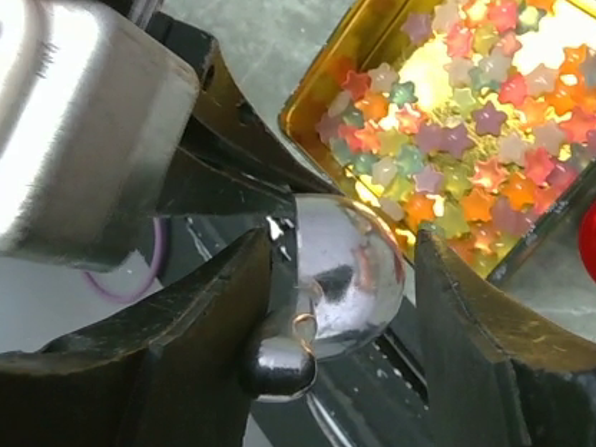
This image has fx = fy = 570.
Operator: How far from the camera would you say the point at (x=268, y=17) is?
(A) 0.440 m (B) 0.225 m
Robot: A
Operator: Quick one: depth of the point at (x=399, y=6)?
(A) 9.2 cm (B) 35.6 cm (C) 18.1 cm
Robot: B
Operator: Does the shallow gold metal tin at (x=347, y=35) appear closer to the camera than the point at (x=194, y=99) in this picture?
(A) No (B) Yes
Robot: A
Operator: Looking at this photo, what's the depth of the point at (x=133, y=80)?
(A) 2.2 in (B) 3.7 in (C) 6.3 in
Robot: B
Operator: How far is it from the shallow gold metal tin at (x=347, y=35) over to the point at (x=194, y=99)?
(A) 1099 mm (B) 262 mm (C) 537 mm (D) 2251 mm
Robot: B
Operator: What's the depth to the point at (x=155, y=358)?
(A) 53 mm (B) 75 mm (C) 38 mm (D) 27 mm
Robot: B
